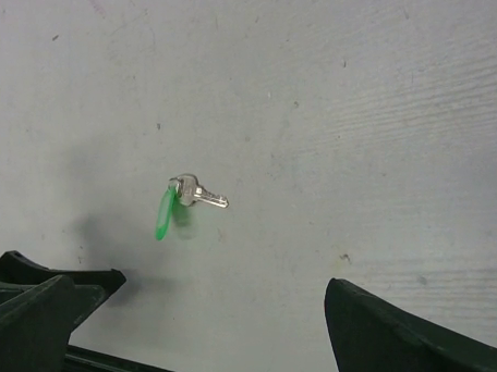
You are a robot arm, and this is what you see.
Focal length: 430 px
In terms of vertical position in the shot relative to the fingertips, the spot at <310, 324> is further down.
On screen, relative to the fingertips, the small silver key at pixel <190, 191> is higher.
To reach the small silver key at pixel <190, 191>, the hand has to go left.
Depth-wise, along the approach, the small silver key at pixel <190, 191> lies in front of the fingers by 17 cm.
